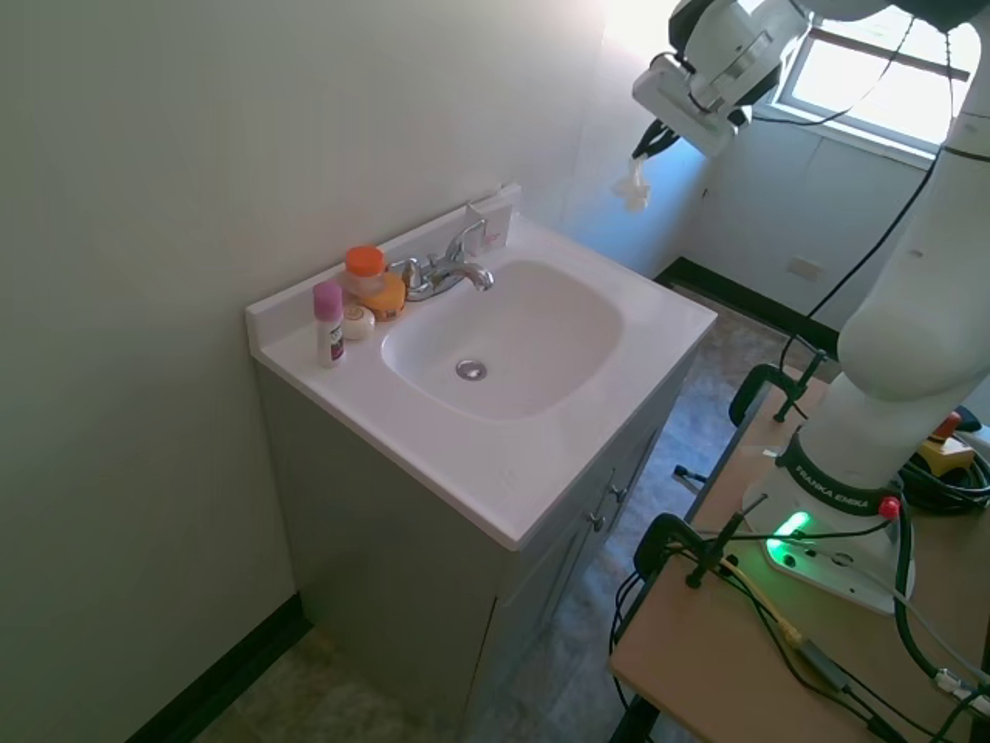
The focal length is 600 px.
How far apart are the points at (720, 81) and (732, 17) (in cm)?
7.9
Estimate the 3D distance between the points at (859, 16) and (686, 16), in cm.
23.6
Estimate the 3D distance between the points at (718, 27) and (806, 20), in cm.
14.8
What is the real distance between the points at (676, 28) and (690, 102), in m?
0.175
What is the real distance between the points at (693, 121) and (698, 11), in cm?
23.9
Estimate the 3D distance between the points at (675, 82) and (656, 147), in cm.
12.8
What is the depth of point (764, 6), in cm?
87.6
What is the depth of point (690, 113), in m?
1.032
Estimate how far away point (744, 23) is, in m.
0.832
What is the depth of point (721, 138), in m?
1.051
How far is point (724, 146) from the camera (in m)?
1.057
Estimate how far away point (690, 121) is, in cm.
104.1
